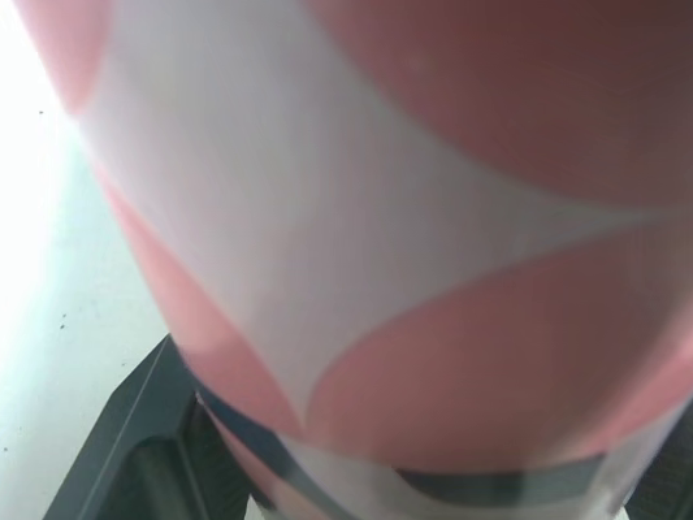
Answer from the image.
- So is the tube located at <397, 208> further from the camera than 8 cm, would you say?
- Nope
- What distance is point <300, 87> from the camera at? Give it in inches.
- The depth is 1.7 in.
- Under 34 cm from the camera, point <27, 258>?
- Yep
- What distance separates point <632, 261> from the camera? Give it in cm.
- Roughly 4.8 cm from the viewpoint.
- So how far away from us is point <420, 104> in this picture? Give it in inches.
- Somewhere near 1.7 in.
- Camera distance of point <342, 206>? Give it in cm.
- It's 4.7 cm away.
